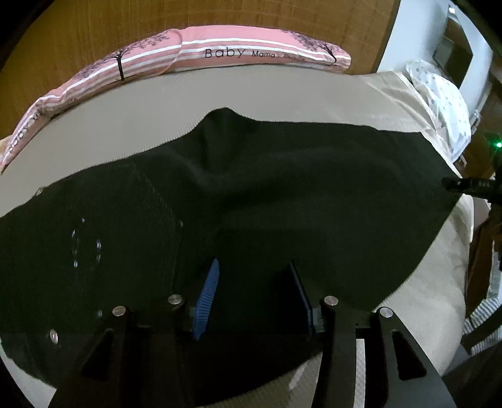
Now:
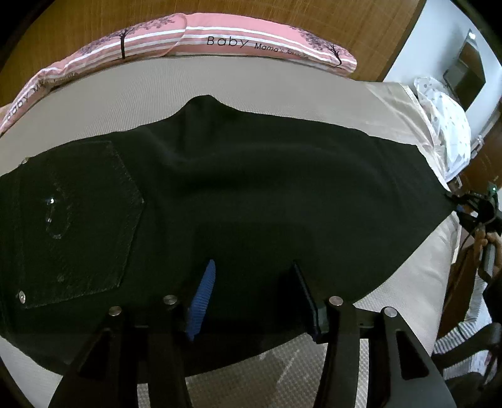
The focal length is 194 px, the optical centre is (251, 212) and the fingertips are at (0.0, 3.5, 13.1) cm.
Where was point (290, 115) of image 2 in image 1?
[302, 120]
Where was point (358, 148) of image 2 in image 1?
[370, 144]
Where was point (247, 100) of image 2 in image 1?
[259, 110]
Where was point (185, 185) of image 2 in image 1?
[212, 200]
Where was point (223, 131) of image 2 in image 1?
[244, 142]
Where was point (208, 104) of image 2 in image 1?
[226, 117]
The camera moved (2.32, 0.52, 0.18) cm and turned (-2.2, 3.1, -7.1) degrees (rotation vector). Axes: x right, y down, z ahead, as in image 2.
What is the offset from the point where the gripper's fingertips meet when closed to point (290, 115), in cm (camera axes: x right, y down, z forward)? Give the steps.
Match in image 1: (302, 120)
Lens distortion: too large to triangulate
Depth by eye: about 25.0 cm
Right of the camera: about 5.5 cm
Down from the camera: about -14.1 cm
Offset = (right, down, depth) - fingertips = (5.5, -14.1, 25.0) - (0.0, 3.5, 13.1) = (5.5, -17.6, 11.9) cm
Is that point where the fingertips would close? no
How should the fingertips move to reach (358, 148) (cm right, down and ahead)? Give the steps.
Match in image 1: (370, 144)
Lens distortion: too large to triangulate
Depth by eye: about 23.7 cm
Right of the camera: about 15.3 cm
Down from the camera: about -9.2 cm
Offset = (right, down, depth) - fingertips = (15.3, -9.2, 23.7) - (0.0, 3.5, 13.1) = (15.3, -12.7, 10.6) cm
Is that point where the fingertips would close? no
